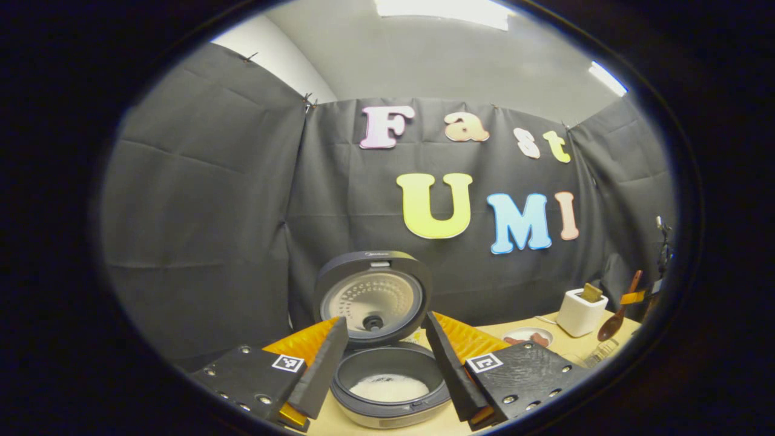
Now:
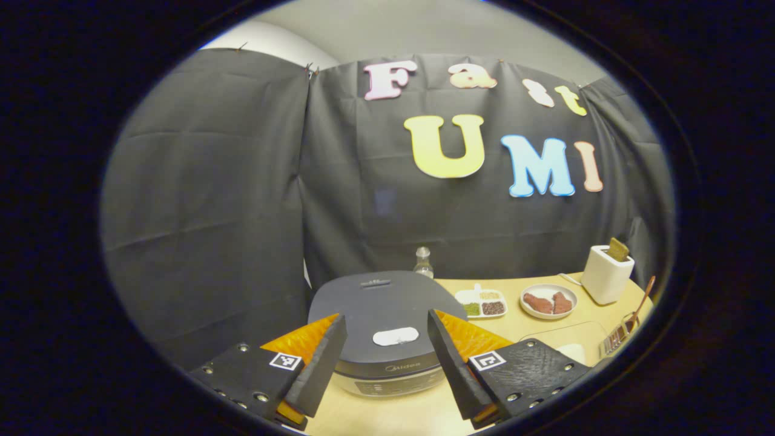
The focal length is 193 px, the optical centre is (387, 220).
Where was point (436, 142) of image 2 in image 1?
[426, 201]
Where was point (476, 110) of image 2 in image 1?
[467, 167]
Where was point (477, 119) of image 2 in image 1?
[467, 178]
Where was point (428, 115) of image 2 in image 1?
[420, 173]
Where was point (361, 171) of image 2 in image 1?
[351, 225]
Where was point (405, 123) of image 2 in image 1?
[398, 180]
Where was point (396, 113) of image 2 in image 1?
[389, 166]
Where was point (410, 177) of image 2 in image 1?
[398, 236]
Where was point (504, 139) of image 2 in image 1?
[489, 198]
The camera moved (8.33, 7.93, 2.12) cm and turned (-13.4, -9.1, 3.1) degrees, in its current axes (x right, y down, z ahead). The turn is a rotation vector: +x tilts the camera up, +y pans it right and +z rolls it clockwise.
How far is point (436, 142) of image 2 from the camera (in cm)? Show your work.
Match in image 1: (426, 201)
Lens distortion: too large to triangulate
Depth ≈ 73.6 cm
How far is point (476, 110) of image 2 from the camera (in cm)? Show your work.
Match in image 1: (467, 167)
Lens distortion: too large to triangulate
Depth ≈ 68.8 cm
